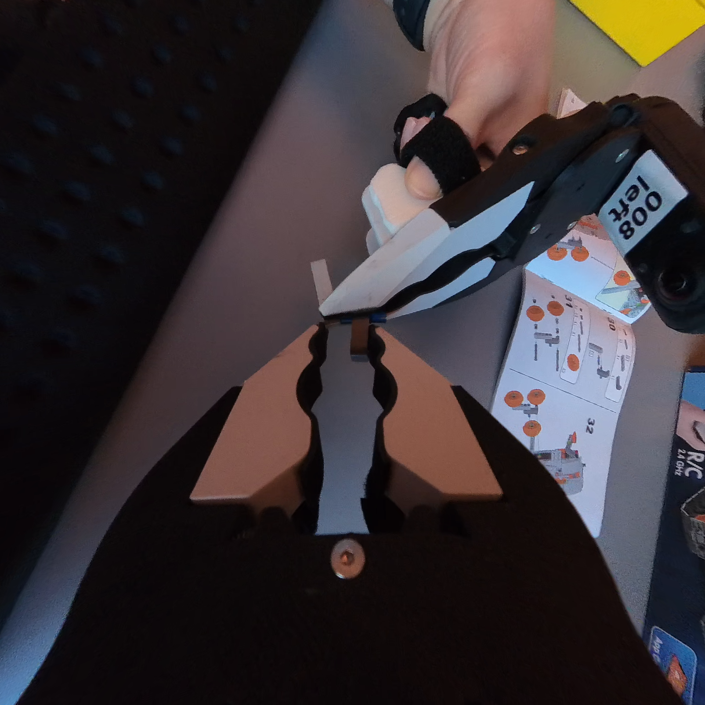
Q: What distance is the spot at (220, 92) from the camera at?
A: I'd estimate 16.2 cm.
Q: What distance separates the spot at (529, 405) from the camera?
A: Approximately 22.7 cm.
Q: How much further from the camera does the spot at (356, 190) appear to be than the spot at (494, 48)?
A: 7.2 cm more distance.
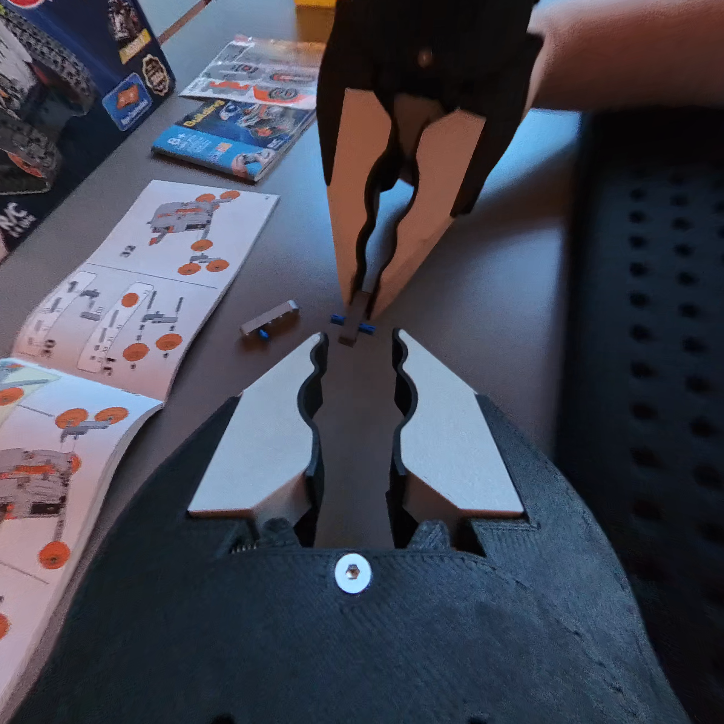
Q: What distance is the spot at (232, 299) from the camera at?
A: I'd estimate 21.3 cm.
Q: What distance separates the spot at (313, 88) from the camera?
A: Approximately 31.1 cm.
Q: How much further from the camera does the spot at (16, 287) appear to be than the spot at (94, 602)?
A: 18.3 cm more distance.
